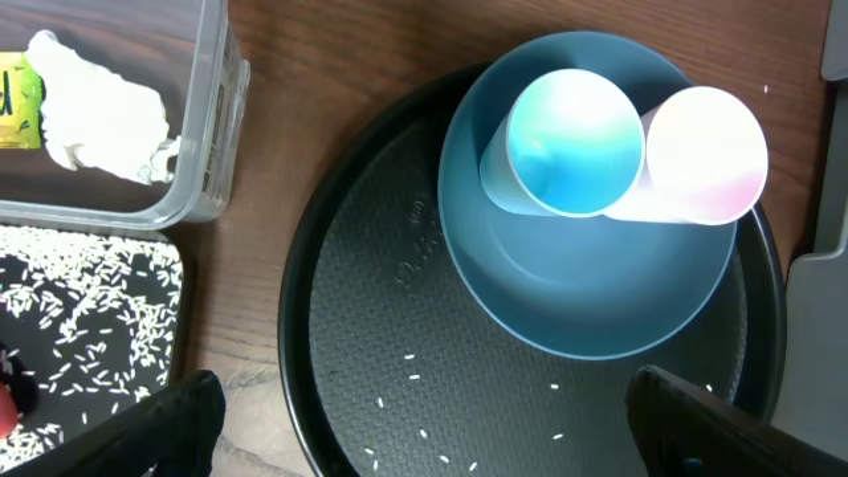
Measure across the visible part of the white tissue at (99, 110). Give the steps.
Physical span ~ 5.9 cm
Edge pixels: (68, 168), (119, 76)
Apparent span = sqrt((119 - 68)**2 + (168 - 76)**2) = 105 px
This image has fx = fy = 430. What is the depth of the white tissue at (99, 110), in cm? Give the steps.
Distance from the camera = focal length * physical span / apparent span = 430 * 5.9 / 105 = 24.2 cm
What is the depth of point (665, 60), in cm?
27.5
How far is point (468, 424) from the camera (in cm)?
28.8
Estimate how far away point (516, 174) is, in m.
0.217
